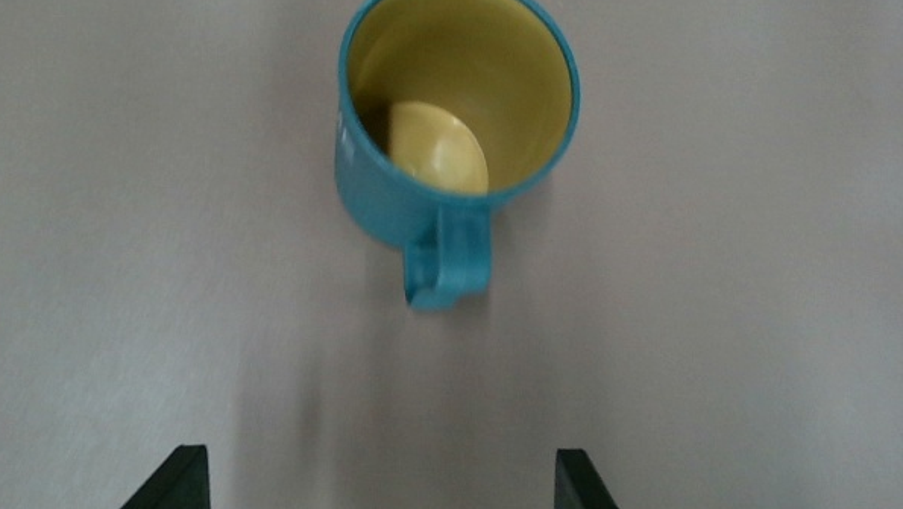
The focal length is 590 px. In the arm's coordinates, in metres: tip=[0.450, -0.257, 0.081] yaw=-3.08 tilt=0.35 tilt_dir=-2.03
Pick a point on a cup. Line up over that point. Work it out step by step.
Cup: pixel (459, 76)
Spot straight below the gripper: (362, 426)
Error right in the image ≈ 0.040 m
Error up in the image ≈ 0.148 m
Image right, in the arm's axes = (cos(yaw), sin(yaw)) = (cos(-3.08), sin(-3.08)) = (-0.998, -0.062)
Image up, in the arm's axes = (-sin(yaw), cos(yaw)) = (0.062, -0.998)
Move = error right × image right + error up × image up = 0.040 × (-0.998, -0.062) + 0.148 × (0.062, -0.998) = (-0.031, -0.150) m
Goal = tip + move = (0.450, -0.257) + (-0.031, -0.150) = (0.419, -0.407) m
Distance to move = √((-0.031)² + (-0.150)²) = 0.153 m
Lined up before moving (within 0.02 m)? 0.153 ≥ 0.02, so no
